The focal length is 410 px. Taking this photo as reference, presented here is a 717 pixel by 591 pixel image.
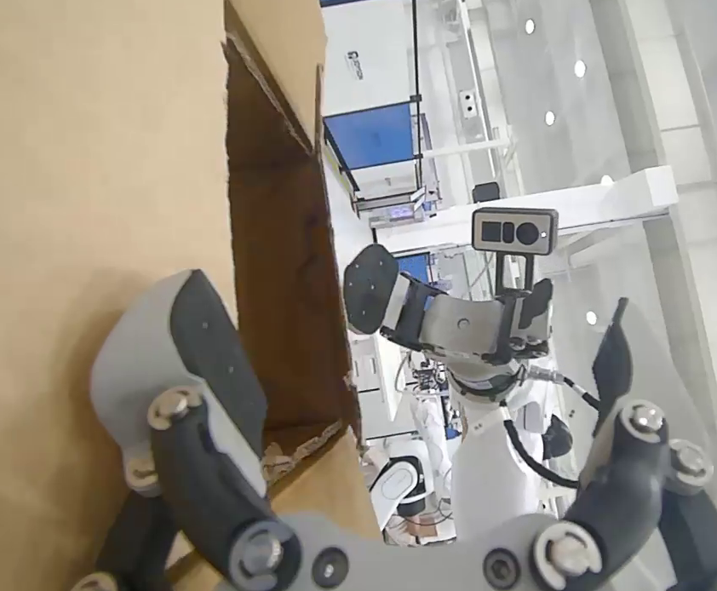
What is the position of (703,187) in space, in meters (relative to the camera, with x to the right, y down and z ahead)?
(3.306, -1.037, 3.412)

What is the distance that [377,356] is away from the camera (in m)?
1.703

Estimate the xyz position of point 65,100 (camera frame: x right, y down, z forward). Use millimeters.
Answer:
(-66, -44, 95)

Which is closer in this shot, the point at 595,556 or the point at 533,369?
the point at 595,556

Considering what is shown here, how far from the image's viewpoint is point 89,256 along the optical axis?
3.80 inches

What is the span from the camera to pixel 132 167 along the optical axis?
114 mm

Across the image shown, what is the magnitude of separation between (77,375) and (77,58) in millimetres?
73

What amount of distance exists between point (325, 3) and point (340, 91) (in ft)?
2.875

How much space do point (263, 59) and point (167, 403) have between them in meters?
0.232

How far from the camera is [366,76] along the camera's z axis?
3208 millimetres

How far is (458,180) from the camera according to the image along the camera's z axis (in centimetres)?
548.5

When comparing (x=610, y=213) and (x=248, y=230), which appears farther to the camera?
(x=610, y=213)

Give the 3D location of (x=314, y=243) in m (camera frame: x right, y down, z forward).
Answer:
(-0.035, -0.043, 0.342)

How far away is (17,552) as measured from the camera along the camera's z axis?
0.073m

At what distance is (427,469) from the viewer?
1.851 m

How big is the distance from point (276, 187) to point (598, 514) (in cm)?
33.4

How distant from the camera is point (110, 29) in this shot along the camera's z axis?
110 mm

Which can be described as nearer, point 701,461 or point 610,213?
point 701,461

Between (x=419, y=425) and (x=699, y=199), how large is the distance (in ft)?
12.060

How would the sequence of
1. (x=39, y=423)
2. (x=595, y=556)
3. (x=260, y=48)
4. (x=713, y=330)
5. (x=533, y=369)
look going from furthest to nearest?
(x=713, y=330), (x=533, y=369), (x=260, y=48), (x=39, y=423), (x=595, y=556)

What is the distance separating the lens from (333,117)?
366.8 cm

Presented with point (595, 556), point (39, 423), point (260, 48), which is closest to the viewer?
point (595, 556)

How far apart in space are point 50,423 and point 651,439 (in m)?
0.112
